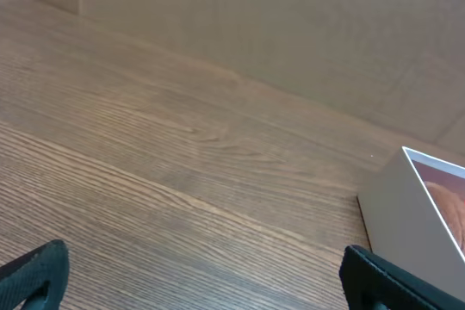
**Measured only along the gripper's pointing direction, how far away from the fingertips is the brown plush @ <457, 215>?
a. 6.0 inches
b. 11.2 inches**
a

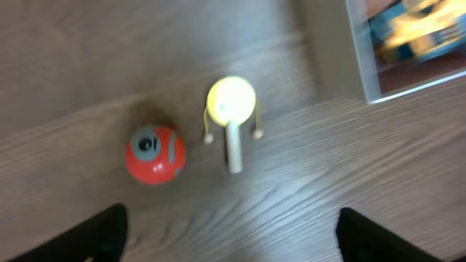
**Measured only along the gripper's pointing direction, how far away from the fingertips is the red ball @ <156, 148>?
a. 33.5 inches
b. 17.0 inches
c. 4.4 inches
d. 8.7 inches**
c

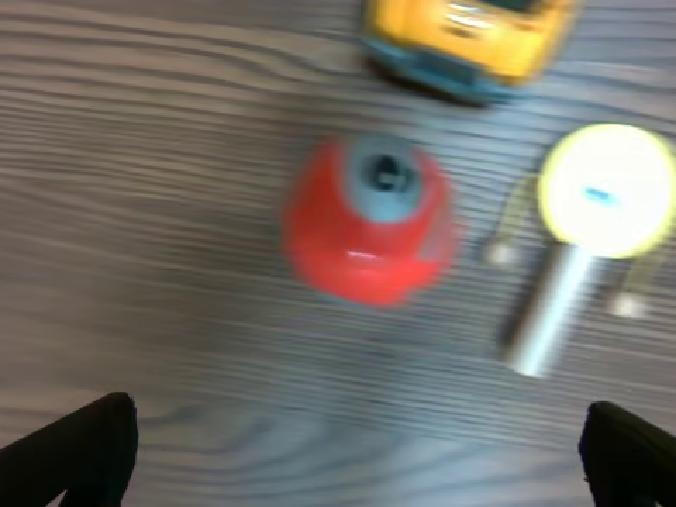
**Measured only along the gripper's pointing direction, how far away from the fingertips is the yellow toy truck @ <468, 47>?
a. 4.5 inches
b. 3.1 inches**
b

